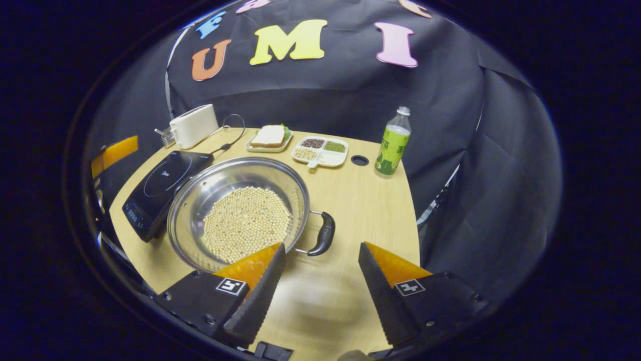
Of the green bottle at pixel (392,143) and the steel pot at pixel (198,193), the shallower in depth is the steel pot.
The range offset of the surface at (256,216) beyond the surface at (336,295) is 9.3 centimeters.
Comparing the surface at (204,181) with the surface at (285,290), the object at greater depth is the surface at (204,181).
